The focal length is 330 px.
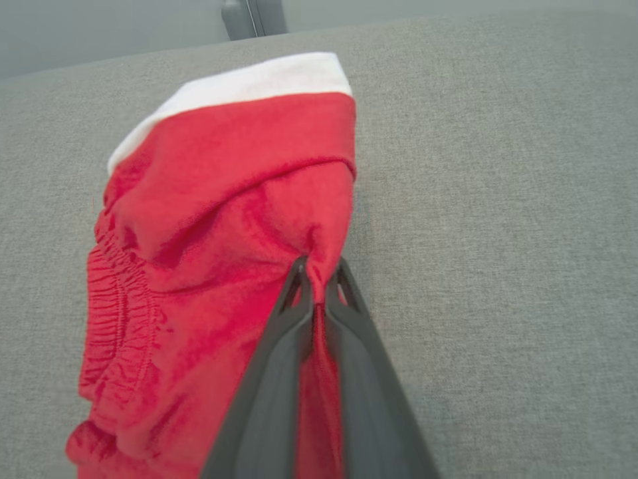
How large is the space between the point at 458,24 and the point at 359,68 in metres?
0.094

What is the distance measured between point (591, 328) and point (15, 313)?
0.317m

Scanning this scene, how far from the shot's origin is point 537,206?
0.190 metres

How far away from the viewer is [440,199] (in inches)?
7.62

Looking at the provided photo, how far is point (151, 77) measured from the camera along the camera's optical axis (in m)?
0.266

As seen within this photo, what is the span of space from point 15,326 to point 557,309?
0.300 meters

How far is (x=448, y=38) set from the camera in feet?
0.824

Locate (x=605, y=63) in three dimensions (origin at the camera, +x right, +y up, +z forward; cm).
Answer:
(20.6, 12.6, 23.2)

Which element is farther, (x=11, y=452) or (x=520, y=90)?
(x=520, y=90)

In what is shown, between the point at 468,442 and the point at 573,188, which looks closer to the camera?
the point at 468,442

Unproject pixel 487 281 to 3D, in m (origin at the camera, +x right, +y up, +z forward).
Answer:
(0.088, -0.022, 0.174)

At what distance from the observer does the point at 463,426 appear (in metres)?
0.151

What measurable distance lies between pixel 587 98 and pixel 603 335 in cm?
15.9

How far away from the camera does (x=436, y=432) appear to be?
0.495 feet

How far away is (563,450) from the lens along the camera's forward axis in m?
0.146

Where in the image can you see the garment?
(213, 219)

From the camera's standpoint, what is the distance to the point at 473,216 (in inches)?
7.43
